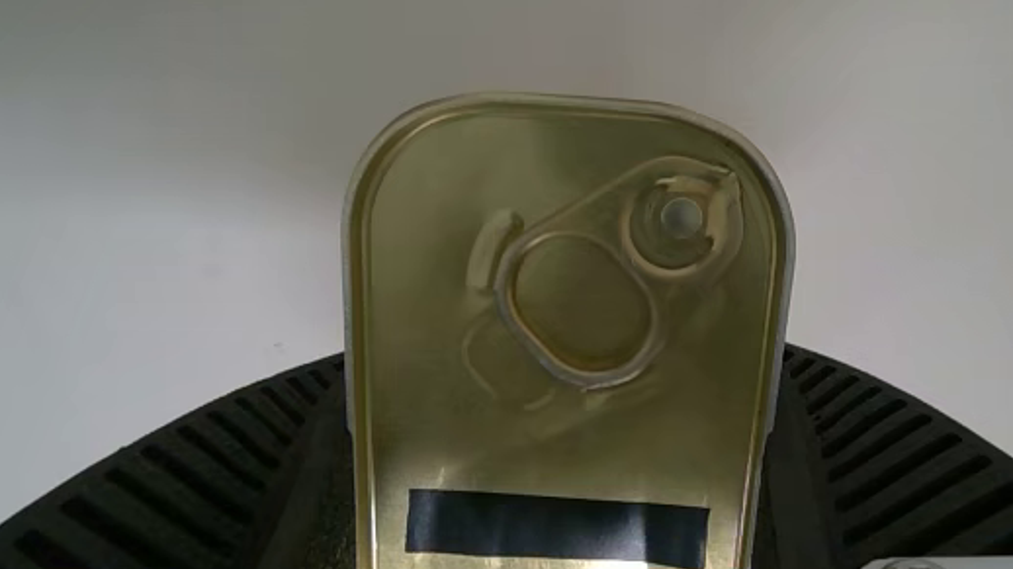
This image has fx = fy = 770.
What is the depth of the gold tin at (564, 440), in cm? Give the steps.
Actual size ≈ 5.2 cm
Opposite edges: (350, 425), (761, 455)
Apparent size = √((761 − 350)² + (455 − 425)²) = 412 px
Distance from the camera = focal length × actual size / apparent size = 770 × 5.2 / 412 = 9.7 cm
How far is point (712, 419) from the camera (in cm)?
9.6
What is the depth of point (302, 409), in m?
0.101
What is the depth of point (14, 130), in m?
0.169
